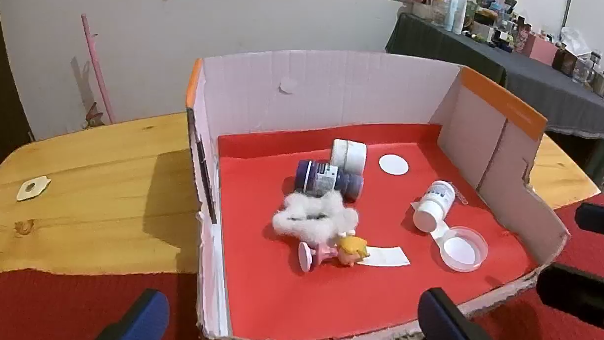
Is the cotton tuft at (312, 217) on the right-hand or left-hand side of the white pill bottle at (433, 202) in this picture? left
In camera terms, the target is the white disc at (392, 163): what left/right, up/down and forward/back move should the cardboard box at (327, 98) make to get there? right: 7.3 cm / down: 6.0 cm / forward: 2.6 cm
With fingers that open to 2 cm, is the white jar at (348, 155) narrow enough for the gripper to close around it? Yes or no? no
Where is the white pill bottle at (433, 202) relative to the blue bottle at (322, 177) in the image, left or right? right
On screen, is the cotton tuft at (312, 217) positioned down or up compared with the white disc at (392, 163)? down
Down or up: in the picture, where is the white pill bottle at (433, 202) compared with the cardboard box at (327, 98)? down
